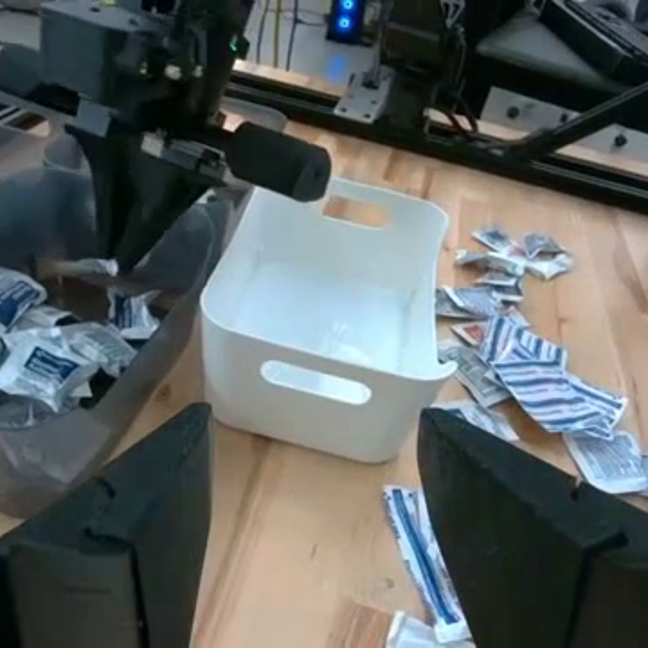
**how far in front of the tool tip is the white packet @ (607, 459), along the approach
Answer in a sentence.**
Only counting the approach direction, the white packet @ (607, 459) is forward of the fingertip plane by 0.219 metres.

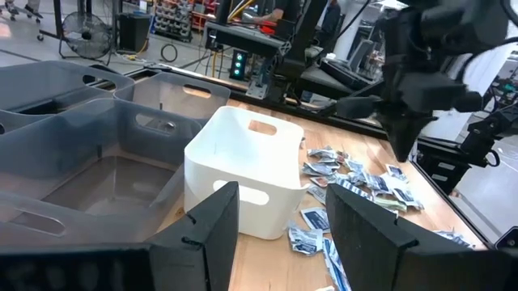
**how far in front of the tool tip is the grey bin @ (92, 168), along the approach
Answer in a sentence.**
Only counting the approach direction, the grey bin @ (92, 168) is forward of the fingertip plane by 0.236 metres.

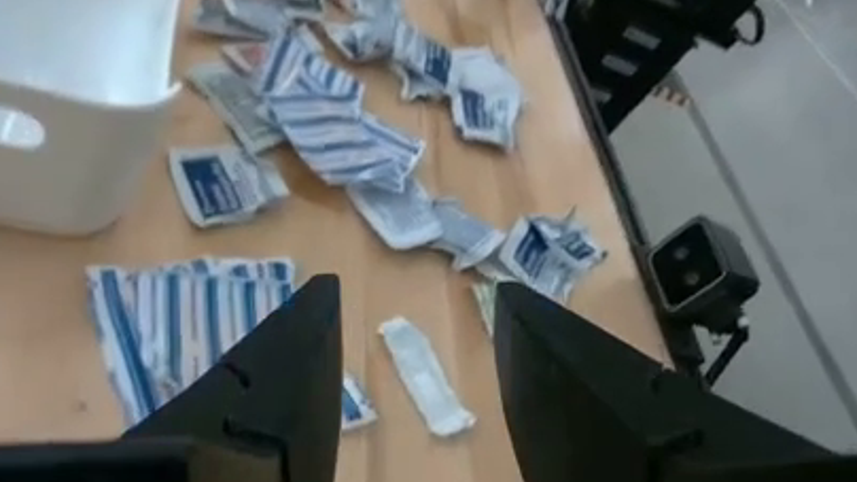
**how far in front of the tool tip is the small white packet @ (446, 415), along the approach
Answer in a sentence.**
Only counting the approach direction, the small white packet @ (446, 415) is forward of the fingertip plane by 0.147 metres.

